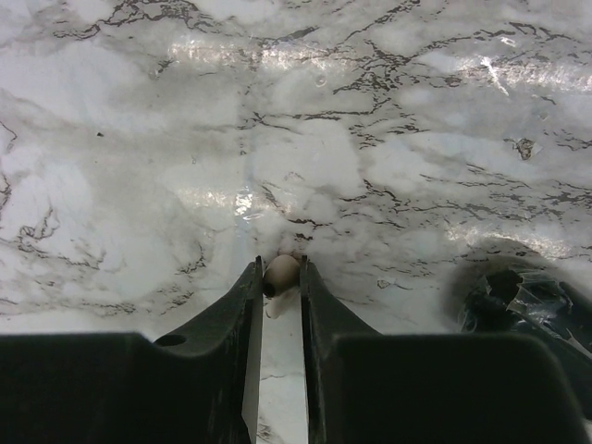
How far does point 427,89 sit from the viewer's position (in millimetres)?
121

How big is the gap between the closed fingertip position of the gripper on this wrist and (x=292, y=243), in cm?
1.2

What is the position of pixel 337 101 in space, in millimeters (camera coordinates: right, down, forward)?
(14, -43, 128)

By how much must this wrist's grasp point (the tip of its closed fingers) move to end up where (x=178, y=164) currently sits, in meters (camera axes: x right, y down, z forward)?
(-0.043, -0.044, 0.001)

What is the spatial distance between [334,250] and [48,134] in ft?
0.443

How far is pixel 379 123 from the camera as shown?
0.127 m

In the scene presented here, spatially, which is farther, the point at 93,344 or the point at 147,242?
the point at 147,242

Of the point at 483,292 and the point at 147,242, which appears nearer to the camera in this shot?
the point at 483,292

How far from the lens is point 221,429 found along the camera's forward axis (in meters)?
0.067

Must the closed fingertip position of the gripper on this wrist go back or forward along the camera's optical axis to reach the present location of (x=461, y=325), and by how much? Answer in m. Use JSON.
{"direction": "back", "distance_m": 0.018}

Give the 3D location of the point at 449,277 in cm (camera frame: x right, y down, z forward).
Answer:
(5.8, 2.1, 14.1)

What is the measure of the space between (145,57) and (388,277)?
0.128m

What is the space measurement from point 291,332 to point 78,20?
6.07 inches

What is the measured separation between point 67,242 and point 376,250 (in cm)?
14.8

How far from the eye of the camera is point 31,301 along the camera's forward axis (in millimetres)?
196

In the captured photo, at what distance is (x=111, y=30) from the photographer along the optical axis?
0.137 metres

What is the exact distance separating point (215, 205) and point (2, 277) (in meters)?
0.138

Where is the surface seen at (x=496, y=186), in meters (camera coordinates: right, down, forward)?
(0.069, -0.013, 0.126)

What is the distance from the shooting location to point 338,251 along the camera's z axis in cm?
14.7

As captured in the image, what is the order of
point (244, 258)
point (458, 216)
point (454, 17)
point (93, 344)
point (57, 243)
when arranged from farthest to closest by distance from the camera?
point (57, 243) → point (244, 258) → point (458, 216) → point (454, 17) → point (93, 344)

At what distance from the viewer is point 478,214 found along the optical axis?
0.427ft

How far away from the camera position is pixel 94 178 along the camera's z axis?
6.33 inches

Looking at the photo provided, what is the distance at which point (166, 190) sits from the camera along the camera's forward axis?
15.5 cm

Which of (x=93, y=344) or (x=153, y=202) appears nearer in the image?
(x=93, y=344)

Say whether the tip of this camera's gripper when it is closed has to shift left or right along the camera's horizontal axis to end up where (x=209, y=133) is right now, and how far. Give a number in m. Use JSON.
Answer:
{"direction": "left", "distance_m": 0.029}

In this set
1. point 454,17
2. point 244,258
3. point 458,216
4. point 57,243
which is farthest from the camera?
point 57,243

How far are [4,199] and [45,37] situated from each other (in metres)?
0.083
